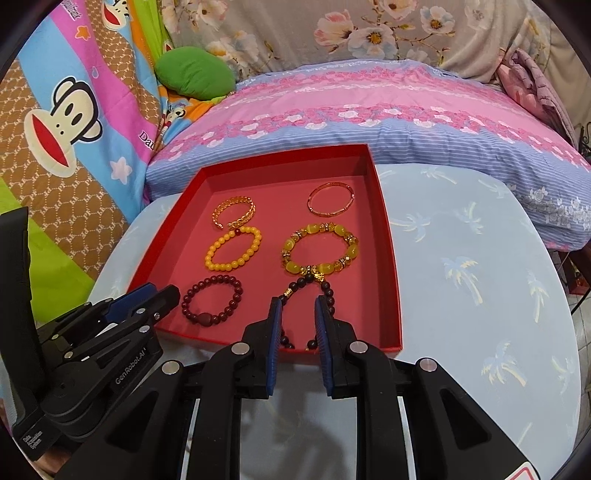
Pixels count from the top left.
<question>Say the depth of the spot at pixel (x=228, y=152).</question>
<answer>Around 14.5 in.</answer>
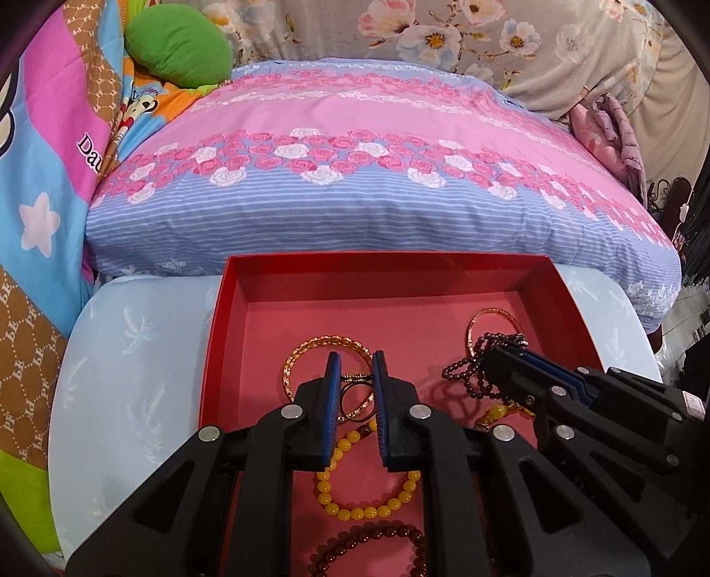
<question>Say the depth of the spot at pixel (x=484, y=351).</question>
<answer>Around 5.1 in.</answer>
